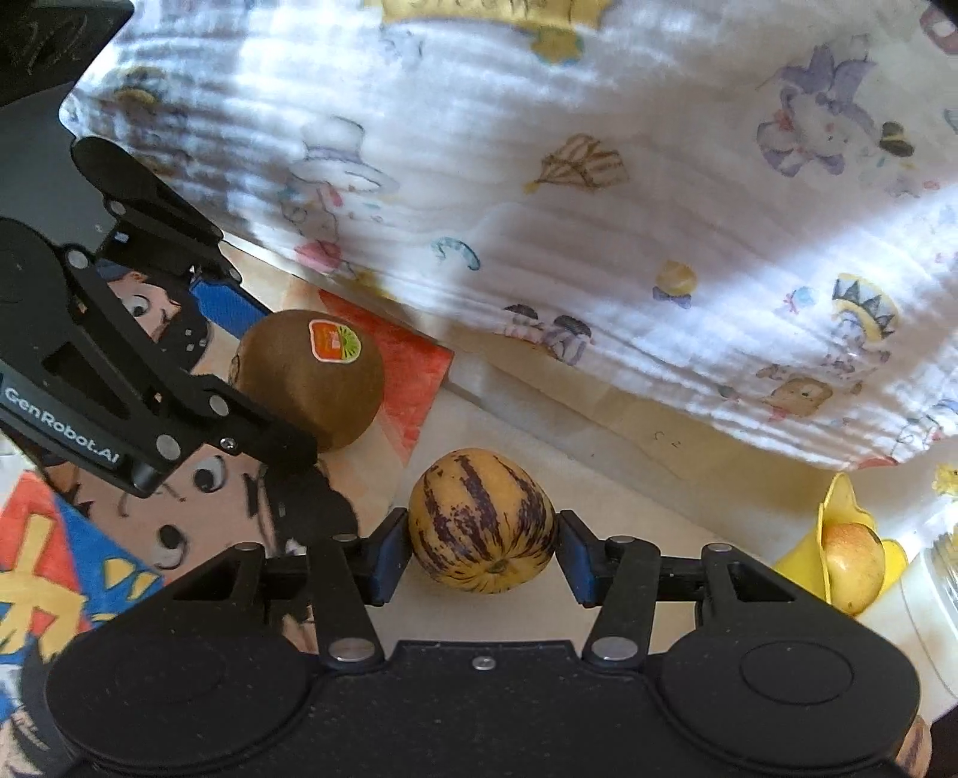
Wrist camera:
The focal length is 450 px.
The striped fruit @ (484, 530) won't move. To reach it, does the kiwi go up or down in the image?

Down

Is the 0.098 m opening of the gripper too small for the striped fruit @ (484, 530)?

No

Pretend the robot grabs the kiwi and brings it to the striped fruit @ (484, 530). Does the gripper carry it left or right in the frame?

Right

